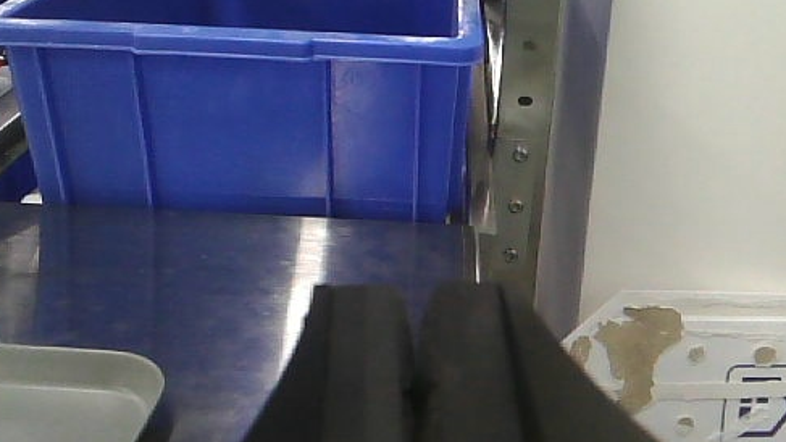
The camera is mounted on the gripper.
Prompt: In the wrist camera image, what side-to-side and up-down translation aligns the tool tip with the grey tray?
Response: 14.9 cm to the left, then 16.8 cm down

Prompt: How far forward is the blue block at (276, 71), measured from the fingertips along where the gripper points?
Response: 42.2 cm

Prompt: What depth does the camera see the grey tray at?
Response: 34.5 cm

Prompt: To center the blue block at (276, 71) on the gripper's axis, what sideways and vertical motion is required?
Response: 8.8 cm to the left, then 9.3 cm down

